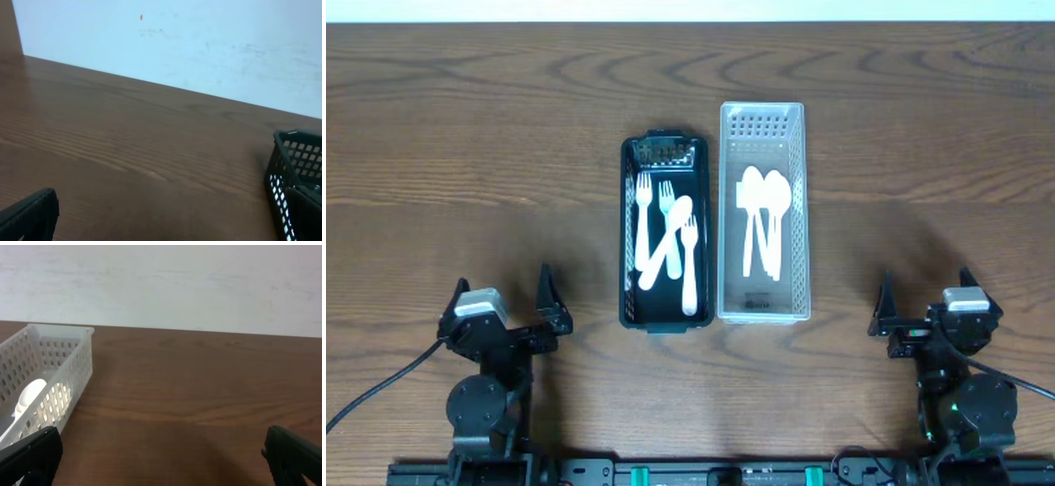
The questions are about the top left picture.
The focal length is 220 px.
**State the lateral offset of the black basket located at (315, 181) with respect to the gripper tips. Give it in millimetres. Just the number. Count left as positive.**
-220

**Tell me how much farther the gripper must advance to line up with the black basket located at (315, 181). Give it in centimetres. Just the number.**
20.8

